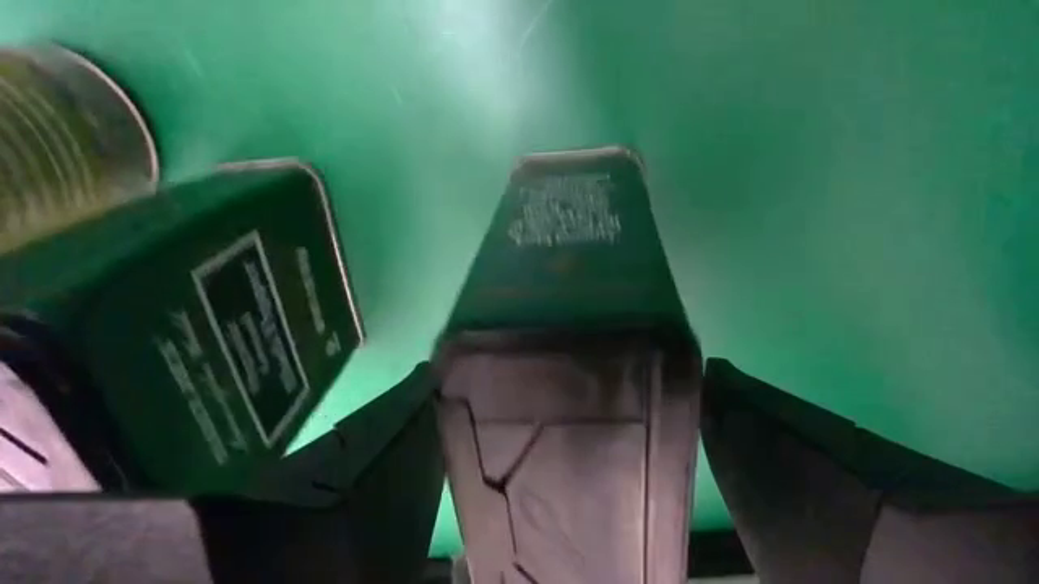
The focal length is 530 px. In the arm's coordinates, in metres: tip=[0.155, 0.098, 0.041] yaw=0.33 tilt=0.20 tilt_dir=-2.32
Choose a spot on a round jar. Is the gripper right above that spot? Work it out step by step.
Round jar: at (65, 130)
Going straight down, the gripper lands at: (572, 388)
Offset right in the image ~ -0.115 m
Offset up in the image ~ 0.049 m
Image right, in the arm's axes = (cos(yaw), sin(yaw)) = (cos(0.33), sin(0.33)) = (0.946, 0.324)
Image up, in the arm's axes = (-sin(yaw), cos(yaw)) = (-0.324, 0.946)
Move = offset right * image right + offset up * image up = -0.115 * (0.946, 0.324) + 0.049 * (-0.324, 0.946) = (-0.125, 0.009) m
New position = tip + move = (0.155, 0.098) + (-0.125, 0.009) = (0.030, 0.107) m
Length of the move = sqrt((-0.125)**2 + 0.009**2) = 0.125 m
Lined up (within 0.02 m)? 0.125 >= 0.02, so no
